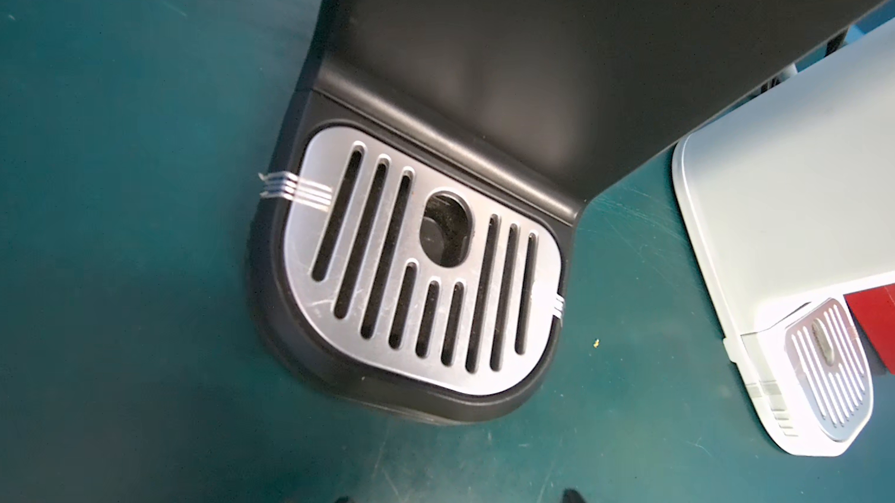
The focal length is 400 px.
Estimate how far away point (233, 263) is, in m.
0.122
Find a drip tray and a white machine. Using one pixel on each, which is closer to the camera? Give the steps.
Drip tray: pixel (422, 272), depth ≈ 13.4 cm
White machine: pixel (861, 181), depth ≈ 16.9 cm
Comparison: 13.4 < 16.9
Closer: drip tray
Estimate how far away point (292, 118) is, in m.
0.130
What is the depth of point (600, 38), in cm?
11.0
